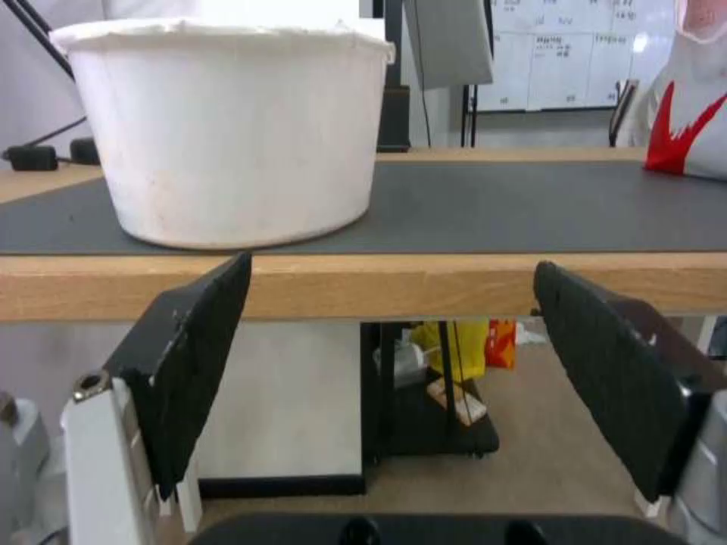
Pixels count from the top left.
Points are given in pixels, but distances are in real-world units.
Quick check: how far is the spot at (416, 372) from the spot at (439, 452)? Tell me briefly. About 10.8 inches.
Give me the range from the camera to the spot at (160, 423). Tell me briefly. 3.1 inches from the camera.
The spot at (160, 423) is how far from the spot at (698, 103)? Tell me briefly. About 22.8 inches.
Tell me the distance from the viewpoint to the spot at (416, 372). Tell me briefly. Its depth is about 54.3 inches.
